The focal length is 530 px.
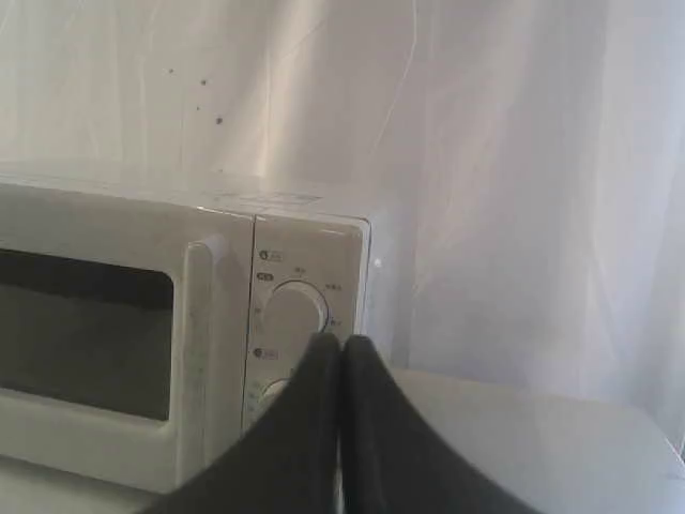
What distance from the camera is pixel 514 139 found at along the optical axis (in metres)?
0.75

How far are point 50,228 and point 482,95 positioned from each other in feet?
1.90

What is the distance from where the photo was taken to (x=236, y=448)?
7.3 centimetres

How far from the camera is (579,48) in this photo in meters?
0.72

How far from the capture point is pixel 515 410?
646 mm

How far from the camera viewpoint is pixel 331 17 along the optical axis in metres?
0.79

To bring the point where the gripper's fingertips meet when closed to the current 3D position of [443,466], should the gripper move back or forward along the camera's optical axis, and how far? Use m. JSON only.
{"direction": "back", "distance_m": 0.050}

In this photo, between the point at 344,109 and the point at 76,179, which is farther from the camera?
the point at 344,109

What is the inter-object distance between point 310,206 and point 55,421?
0.28 m

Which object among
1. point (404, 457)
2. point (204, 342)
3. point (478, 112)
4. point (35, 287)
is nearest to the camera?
point (404, 457)

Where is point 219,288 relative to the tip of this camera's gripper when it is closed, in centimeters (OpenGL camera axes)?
(-8.4, -0.6, -24.8)

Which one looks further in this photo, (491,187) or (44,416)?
(491,187)

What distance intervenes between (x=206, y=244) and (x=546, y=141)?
557mm

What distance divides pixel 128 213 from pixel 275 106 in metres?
0.46

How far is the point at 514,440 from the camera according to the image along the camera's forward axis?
0.58m

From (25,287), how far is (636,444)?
63.7 centimetres

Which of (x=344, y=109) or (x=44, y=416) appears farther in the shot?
(x=344, y=109)

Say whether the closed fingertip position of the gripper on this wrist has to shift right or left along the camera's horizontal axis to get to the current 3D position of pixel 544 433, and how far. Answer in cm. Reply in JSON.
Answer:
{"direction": "right", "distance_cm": 22.8}

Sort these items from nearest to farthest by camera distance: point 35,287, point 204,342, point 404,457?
point 404,457, point 204,342, point 35,287

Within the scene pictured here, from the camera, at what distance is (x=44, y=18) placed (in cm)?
87.5

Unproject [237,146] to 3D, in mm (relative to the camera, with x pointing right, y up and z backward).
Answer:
(-165, 140, -836)

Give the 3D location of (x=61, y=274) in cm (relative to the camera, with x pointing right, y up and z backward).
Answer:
(-22.8, -3.3, -43.5)

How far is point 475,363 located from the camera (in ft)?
2.61

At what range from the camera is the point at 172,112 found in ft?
2.80

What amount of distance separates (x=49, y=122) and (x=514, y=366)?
0.85m

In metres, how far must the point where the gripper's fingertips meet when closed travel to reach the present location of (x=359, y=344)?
0.01

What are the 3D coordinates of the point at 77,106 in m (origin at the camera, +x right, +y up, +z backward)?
(-0.441, 0.214, -0.891)
